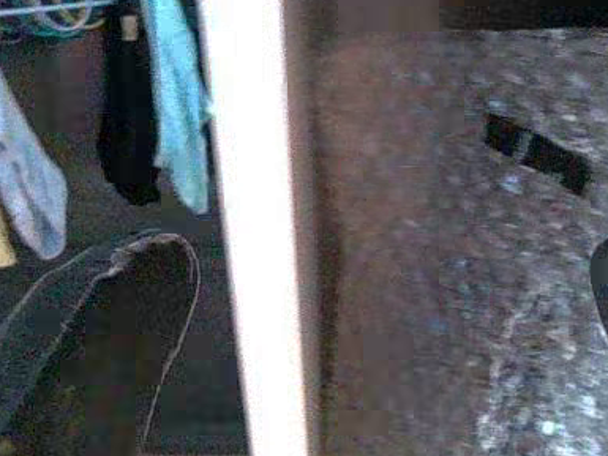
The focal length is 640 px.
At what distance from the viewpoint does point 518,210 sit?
206mm

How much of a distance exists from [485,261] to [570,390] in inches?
2.00

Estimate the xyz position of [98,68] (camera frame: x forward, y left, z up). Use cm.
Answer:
(76.1, 24.2, 18.9)

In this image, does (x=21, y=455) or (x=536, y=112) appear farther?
(x=536, y=112)

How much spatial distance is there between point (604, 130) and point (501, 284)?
0.198 ft

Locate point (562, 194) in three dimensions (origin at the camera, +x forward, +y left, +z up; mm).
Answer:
(199, -83, 11)

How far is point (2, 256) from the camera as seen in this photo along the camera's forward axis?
68.8 centimetres

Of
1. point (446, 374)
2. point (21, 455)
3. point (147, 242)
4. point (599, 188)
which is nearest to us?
point (21, 455)

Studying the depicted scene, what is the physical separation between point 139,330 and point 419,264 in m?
0.154

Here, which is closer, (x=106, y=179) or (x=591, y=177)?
(x=591, y=177)

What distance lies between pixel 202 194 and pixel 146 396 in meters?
0.730

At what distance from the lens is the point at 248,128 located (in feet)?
0.510

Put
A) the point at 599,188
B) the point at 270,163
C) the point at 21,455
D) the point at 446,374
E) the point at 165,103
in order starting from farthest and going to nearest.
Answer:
the point at 165,103 > the point at 446,374 > the point at 599,188 > the point at 270,163 > the point at 21,455

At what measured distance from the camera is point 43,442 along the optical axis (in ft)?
0.205

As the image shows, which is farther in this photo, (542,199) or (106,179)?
(106,179)

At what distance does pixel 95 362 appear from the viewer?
0.071 m

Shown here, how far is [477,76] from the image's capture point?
19.9 centimetres

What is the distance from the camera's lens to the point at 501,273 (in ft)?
0.698

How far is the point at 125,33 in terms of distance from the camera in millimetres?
737

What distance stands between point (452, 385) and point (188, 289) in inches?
5.91

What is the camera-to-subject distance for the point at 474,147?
207 millimetres

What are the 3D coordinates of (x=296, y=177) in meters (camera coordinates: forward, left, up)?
(0.166, 0.002, 0.013)

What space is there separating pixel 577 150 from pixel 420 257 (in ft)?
0.207
